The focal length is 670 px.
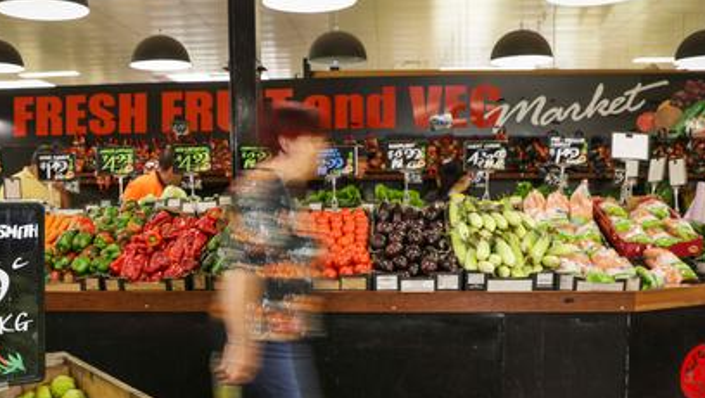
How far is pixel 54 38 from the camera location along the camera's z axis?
10662mm

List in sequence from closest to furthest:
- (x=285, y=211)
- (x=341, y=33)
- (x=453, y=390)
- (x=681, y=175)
(x=285, y=211)
(x=453, y=390)
(x=681, y=175)
(x=341, y=33)

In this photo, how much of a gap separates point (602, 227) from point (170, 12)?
6910 millimetres

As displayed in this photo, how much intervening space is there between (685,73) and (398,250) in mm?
6221

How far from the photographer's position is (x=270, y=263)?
2628mm

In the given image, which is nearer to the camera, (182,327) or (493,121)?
(182,327)

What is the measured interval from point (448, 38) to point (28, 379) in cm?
1073

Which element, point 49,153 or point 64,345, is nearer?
point 64,345

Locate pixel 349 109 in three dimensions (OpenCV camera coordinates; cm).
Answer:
(-4, -110, 828)

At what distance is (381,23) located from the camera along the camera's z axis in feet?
33.5

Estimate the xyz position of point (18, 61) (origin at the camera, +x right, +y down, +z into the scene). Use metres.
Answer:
(-3.53, -1.45, 6.89)

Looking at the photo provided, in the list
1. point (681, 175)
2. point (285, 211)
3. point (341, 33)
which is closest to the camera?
point (285, 211)

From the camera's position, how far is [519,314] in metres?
3.48

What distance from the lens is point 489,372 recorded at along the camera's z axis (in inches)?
136

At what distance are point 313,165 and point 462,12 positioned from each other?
286 inches

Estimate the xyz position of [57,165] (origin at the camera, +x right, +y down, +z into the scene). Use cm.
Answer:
(-231, -26, 512)

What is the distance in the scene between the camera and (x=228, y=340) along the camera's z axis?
2643 mm

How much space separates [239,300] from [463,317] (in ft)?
4.48

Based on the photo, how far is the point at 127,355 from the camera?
3.69 metres

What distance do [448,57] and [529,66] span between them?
466cm

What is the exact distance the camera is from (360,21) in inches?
396

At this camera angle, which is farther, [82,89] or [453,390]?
[82,89]

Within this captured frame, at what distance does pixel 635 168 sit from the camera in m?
4.96
